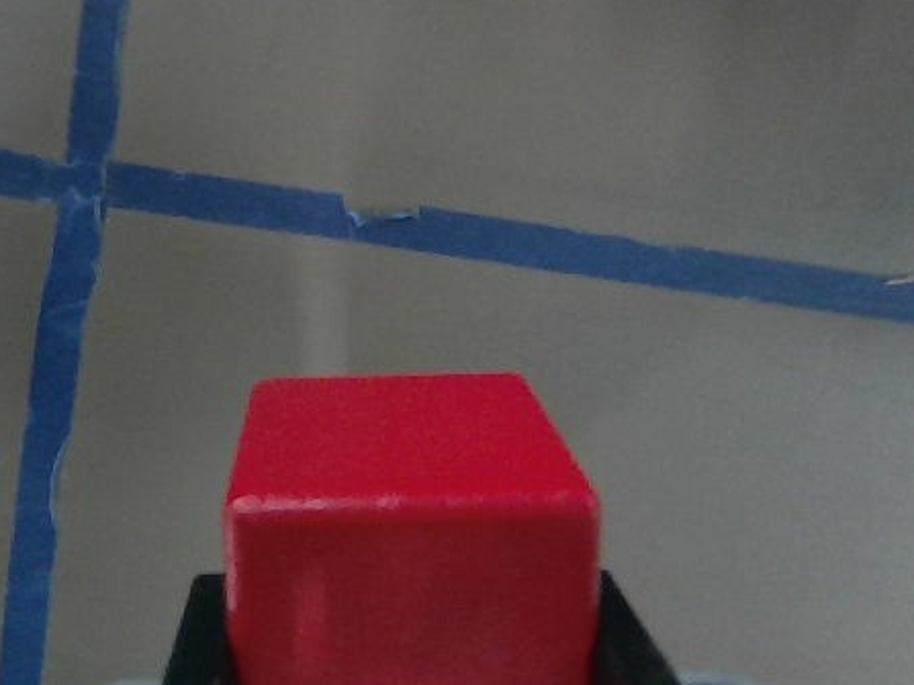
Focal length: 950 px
> In the gripper's frame, what's the up/down move from the current aim to the red block at pixel <412, 514>? A rough figure will do.
The red block at pixel <412, 514> is 0.03 meters up.
